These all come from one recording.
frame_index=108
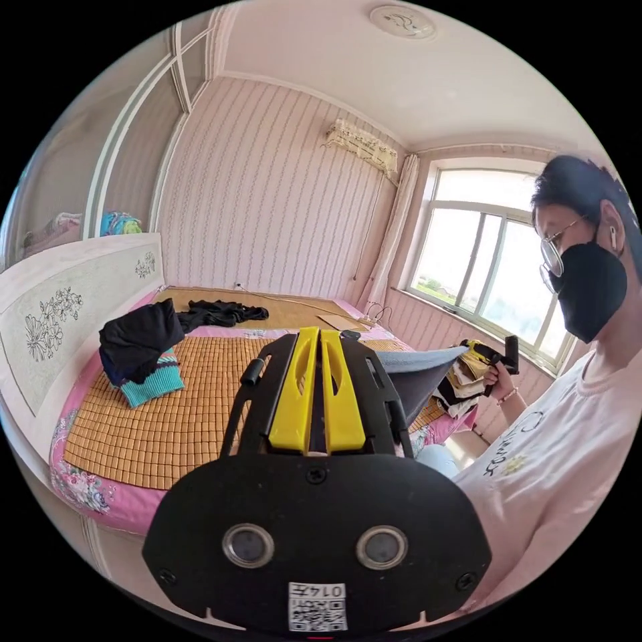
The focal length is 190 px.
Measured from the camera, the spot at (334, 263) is 2.39 m away.
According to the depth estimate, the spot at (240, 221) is 1.60 m from the camera.
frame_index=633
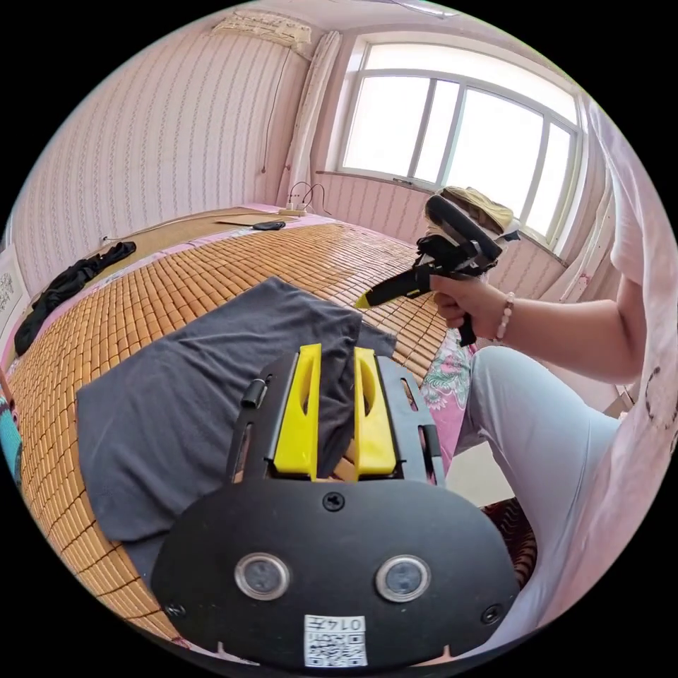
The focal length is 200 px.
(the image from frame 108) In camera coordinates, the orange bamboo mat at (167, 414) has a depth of 0.54 m.
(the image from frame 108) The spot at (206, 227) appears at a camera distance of 1.46 m.
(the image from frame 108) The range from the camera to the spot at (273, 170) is 1.46 m.
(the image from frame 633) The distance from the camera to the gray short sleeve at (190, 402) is 0.21 m.
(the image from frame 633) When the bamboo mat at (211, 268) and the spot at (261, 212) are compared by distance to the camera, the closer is the bamboo mat at (211, 268).
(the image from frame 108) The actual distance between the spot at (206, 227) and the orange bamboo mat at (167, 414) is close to 1.68 m.
